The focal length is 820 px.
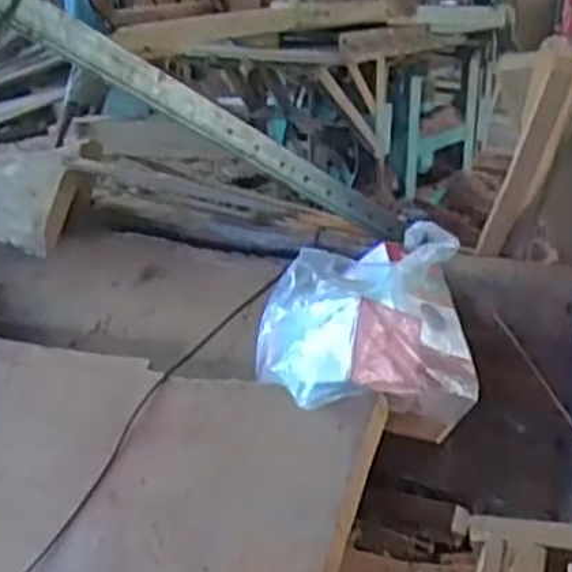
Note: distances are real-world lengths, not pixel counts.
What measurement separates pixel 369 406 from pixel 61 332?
2.408 feet

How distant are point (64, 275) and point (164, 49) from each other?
3.426 ft

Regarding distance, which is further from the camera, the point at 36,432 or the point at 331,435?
the point at 36,432

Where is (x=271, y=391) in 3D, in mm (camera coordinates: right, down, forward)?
(-21, 151, 1166)

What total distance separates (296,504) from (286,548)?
0.189 ft

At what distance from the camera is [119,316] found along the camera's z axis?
1.569 m

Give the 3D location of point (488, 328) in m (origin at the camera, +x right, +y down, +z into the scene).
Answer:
(0.347, 0.075, 1.431)

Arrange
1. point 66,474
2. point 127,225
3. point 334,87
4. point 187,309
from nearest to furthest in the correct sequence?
point 66,474
point 187,309
point 127,225
point 334,87

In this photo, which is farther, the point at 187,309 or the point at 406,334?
the point at 187,309

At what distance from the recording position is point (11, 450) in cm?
127.4

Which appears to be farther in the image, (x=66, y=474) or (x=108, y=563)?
(x=66, y=474)

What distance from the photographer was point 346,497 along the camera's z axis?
1054mm

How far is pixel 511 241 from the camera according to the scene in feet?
4.613

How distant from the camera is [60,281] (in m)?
1.602

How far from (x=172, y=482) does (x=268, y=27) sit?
1.945 meters

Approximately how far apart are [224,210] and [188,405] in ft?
2.075

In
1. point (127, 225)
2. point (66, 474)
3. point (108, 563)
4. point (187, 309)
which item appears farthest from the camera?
point (127, 225)

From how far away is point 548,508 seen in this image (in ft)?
4.820

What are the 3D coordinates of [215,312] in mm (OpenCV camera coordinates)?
(-137, 52, 1598)

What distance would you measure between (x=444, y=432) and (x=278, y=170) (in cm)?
48.7

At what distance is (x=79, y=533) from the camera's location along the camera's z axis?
1.139m

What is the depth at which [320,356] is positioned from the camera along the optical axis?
3.710ft

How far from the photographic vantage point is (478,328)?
56.73 inches
